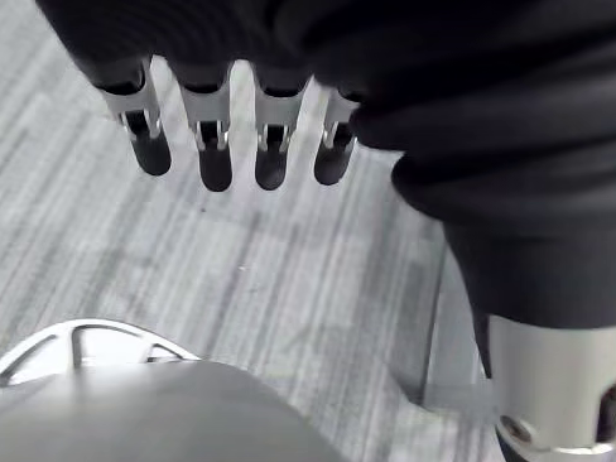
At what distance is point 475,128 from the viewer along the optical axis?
0.176ft

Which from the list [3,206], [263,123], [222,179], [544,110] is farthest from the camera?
[3,206]

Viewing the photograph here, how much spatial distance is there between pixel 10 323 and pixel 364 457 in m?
0.55

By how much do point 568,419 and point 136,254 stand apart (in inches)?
23.59

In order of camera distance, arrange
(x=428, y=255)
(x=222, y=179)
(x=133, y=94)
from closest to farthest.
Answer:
(x=133, y=94)
(x=222, y=179)
(x=428, y=255)

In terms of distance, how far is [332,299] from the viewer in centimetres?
64.2

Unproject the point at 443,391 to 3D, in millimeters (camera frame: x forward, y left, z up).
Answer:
(570, -198, -237)

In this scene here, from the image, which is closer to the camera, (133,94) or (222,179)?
(133,94)

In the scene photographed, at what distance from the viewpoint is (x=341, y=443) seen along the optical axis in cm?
57.3

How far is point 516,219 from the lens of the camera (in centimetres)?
5.7

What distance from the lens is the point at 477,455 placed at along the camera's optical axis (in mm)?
617

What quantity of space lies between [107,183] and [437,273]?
593mm

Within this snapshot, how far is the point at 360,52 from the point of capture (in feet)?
0.17

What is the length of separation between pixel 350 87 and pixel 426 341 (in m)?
0.66

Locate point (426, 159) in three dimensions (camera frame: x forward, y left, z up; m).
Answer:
(0.063, -0.019, 0.012)

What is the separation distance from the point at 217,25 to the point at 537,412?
4.10 inches

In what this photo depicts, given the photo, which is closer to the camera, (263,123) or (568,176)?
(568,176)

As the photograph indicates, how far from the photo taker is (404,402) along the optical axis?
617mm

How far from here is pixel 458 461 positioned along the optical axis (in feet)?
1.99

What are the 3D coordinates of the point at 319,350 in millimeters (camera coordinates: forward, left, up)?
(610, -17, -192)

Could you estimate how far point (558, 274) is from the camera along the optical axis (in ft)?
0.21

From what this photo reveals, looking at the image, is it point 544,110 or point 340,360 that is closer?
point 544,110

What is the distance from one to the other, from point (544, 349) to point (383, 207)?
65.7cm
